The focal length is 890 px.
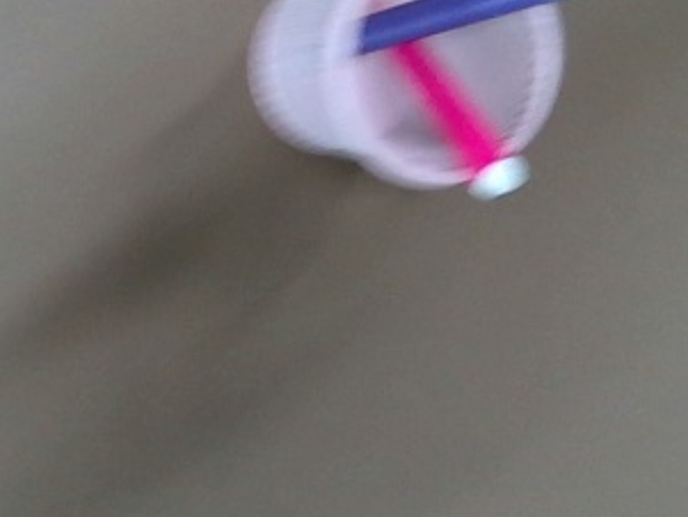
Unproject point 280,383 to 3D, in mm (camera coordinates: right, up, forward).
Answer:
(-31, -59, 421)

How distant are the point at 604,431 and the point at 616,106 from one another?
179mm

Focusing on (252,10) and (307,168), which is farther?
(307,168)

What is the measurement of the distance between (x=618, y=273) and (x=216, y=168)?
0.763 feet

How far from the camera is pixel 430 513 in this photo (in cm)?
47.1

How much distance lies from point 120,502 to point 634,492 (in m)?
0.298

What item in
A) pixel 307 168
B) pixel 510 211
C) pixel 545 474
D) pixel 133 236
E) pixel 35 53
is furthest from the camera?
pixel 545 474

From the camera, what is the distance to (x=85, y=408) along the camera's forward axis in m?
0.385

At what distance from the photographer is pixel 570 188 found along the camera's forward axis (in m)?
0.468

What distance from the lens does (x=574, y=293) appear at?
482 millimetres

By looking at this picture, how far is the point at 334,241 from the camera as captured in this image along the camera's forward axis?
41.8cm

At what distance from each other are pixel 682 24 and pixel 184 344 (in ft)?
1.005

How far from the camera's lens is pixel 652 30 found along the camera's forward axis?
18.47 inches

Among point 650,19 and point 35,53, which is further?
point 650,19

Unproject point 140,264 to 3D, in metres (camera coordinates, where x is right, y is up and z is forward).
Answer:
(-0.089, -0.003, 0.382)

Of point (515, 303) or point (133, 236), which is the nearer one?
point (133, 236)

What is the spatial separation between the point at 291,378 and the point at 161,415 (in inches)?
2.52

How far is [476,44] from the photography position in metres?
0.350

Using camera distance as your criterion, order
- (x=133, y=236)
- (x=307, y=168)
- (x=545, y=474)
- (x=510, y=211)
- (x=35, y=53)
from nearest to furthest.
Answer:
1. (x=35, y=53)
2. (x=133, y=236)
3. (x=307, y=168)
4. (x=510, y=211)
5. (x=545, y=474)

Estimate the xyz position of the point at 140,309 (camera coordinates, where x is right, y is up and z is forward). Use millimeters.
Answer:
(-90, -23, 386)

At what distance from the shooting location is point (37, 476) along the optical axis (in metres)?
0.382

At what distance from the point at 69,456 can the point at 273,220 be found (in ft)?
0.457

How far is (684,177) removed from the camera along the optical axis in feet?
1.631
